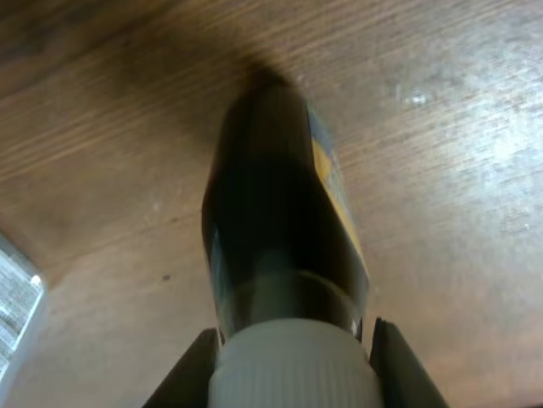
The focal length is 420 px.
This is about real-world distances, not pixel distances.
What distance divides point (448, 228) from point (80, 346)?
0.198 m

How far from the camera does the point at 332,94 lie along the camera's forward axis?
14.7 cm

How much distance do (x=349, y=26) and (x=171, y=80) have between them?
2.42 inches

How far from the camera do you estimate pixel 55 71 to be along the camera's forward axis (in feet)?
0.459

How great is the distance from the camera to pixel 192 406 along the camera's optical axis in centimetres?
6.9

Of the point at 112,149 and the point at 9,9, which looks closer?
the point at 9,9

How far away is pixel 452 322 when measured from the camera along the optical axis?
0.740 ft

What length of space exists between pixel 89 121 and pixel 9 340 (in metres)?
0.089

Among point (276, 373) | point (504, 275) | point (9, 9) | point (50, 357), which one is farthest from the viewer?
point (50, 357)

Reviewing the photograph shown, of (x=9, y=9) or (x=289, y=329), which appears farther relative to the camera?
(x=9, y=9)

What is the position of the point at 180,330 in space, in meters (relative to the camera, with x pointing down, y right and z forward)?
(0.066, -0.048, 0.223)

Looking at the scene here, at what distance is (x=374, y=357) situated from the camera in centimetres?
7.9

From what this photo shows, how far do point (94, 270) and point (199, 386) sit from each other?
0.139m

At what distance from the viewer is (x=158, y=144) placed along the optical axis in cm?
15.7

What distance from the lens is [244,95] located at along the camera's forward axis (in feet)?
0.481

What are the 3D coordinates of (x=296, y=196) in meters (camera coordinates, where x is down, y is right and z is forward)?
(-0.002, 0.006, 0.100)

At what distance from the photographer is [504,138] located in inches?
6.29

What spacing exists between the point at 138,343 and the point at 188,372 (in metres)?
0.172

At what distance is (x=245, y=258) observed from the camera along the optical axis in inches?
3.58

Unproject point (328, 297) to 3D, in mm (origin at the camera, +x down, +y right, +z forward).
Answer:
(19, 11, 84)

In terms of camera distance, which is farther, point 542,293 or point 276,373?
point 542,293

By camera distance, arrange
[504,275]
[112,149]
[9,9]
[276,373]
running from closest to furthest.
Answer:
1. [276,373]
2. [9,9]
3. [112,149]
4. [504,275]

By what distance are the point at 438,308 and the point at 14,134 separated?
0.207 meters
